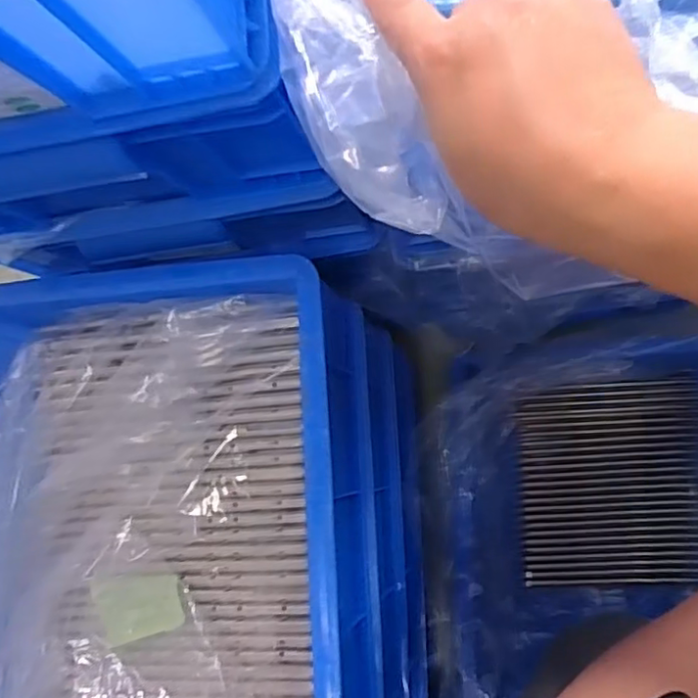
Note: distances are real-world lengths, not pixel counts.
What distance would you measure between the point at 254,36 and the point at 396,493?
0.39 meters

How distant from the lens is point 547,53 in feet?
0.66

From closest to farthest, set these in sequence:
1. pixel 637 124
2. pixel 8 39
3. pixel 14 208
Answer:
1. pixel 637 124
2. pixel 8 39
3. pixel 14 208

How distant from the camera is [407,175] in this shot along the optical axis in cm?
26.9

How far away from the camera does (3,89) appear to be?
12.45 inches

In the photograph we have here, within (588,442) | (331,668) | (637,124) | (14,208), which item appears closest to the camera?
(637,124)

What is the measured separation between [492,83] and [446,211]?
0.06 m

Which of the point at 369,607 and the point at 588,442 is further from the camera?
the point at 588,442

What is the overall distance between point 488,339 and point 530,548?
301 millimetres

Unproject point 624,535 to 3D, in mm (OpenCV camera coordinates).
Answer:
(333, 225, 672)

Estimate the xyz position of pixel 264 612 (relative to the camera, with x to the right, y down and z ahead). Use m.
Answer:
(-0.053, 0.171, 0.384)

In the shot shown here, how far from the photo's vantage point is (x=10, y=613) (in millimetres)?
429

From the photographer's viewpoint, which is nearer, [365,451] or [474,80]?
[474,80]

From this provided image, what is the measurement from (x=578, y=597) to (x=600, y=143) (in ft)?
2.10

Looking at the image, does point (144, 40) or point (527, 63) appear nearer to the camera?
point (527, 63)

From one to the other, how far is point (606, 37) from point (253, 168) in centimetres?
25.3

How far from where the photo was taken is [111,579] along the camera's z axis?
0.41 metres

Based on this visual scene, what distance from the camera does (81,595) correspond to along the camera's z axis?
0.41 meters

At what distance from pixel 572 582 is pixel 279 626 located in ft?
1.46

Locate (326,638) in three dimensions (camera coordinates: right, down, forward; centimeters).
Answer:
(-1.3, 17.8, 35.9)

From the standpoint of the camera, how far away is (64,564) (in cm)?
42.5

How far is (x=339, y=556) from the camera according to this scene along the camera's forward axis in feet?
1.40

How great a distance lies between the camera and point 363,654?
0.43 meters
